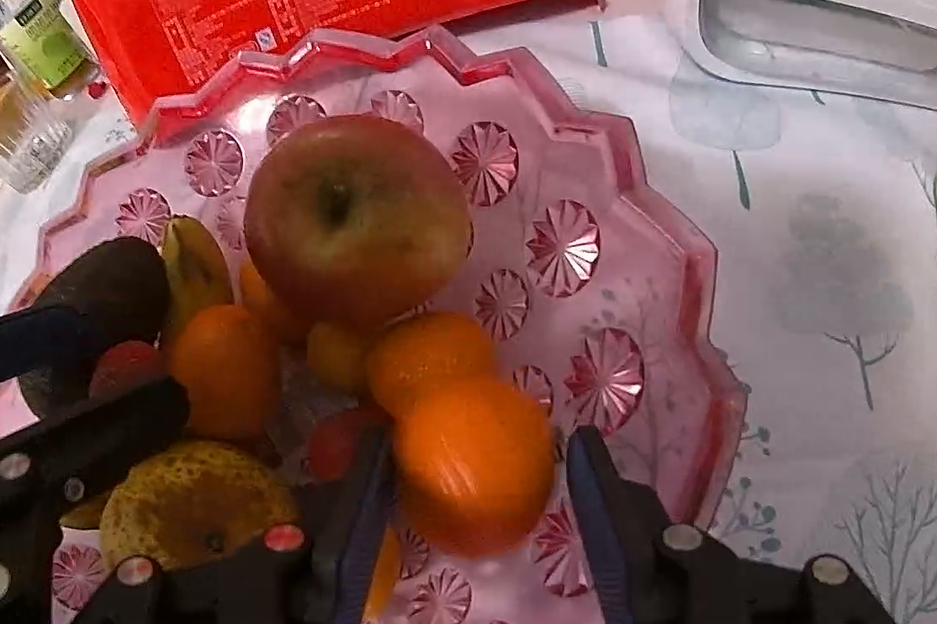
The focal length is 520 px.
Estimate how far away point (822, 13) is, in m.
0.169
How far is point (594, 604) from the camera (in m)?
0.100
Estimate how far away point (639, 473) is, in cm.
11.3
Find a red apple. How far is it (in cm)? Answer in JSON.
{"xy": [354, 210], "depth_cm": 12.8}
